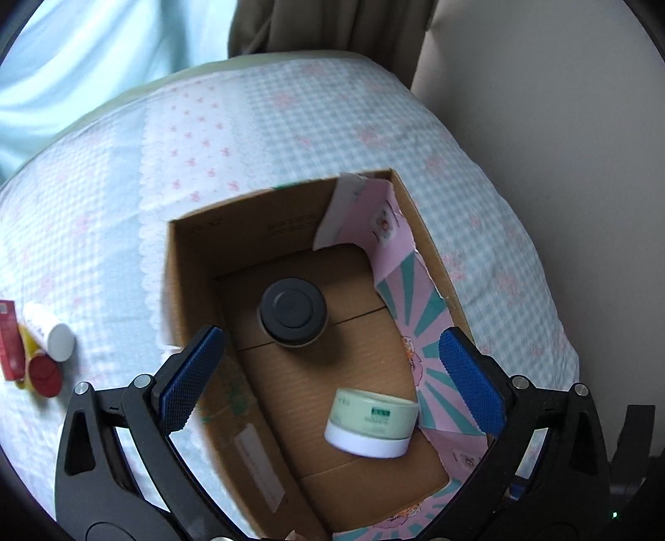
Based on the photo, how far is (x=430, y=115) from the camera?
42.7 centimetres

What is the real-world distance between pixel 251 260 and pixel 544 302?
424mm

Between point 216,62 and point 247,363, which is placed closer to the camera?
point 247,363

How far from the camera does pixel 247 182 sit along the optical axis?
29.0 cm

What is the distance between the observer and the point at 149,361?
197mm

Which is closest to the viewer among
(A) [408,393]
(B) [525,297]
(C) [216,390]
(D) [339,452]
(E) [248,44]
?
(C) [216,390]

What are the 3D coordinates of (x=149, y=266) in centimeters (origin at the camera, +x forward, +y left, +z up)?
(23.2, 20.5, -1.3)

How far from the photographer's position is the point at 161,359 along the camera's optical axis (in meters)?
0.202

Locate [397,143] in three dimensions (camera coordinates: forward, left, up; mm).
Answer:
(357, -98, 171)

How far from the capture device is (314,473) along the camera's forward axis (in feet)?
0.580

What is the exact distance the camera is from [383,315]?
24.8 centimetres

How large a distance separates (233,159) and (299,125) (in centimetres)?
11.0

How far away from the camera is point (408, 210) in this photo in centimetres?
18.3

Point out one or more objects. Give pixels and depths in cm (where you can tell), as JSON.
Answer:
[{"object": "dark lid", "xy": [293, 316], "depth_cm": 18.5}, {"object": "red-capped tube", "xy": [44, 374]}, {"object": "white tube", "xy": [47, 332]}, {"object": "open cardboard box", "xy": [195, 257], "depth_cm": 17.7}, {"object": "white lid", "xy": [367, 443], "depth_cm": 14.8}, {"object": "red packet", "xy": [8, 341]}]

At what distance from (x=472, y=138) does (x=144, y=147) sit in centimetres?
70.8

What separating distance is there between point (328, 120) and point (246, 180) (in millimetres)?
163

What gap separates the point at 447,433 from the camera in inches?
6.39

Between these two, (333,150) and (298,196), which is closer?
(298,196)
